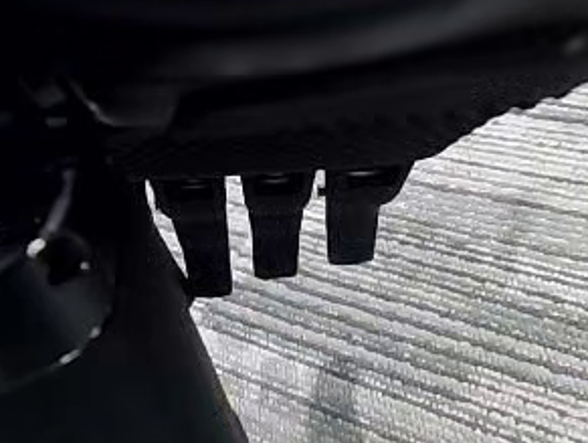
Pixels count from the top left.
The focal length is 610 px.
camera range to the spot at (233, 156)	7.1 cm
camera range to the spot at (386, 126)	6.8 cm
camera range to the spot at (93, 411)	6.1 cm
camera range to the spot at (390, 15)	5.4 cm
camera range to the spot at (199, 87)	5.7 cm
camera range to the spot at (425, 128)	6.9 cm
